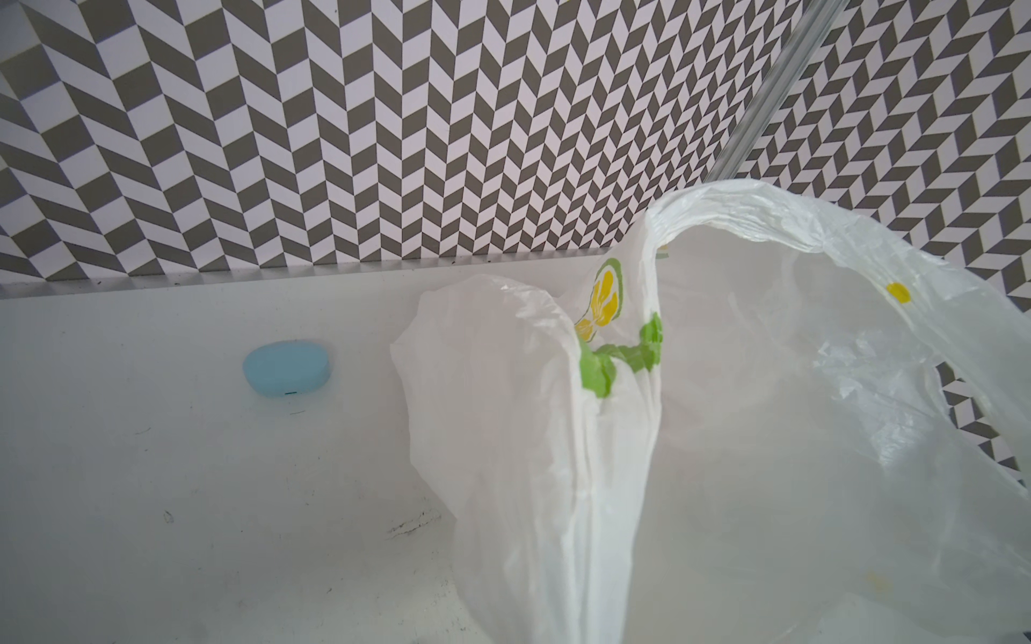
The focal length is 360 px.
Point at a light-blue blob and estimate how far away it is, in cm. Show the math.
Location: (286, 370)
Edges: (283, 340), (290, 394)
Span in the image = sqrt((290 - 283)^2 + (394 - 340)^2) = 54 px
True span: about 4.9 cm
Distance = focal length * true span / span in the image = 360 * 4.9 / 54 = 32.7 cm
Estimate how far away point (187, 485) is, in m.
0.253
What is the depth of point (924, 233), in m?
0.475
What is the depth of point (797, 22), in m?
0.499
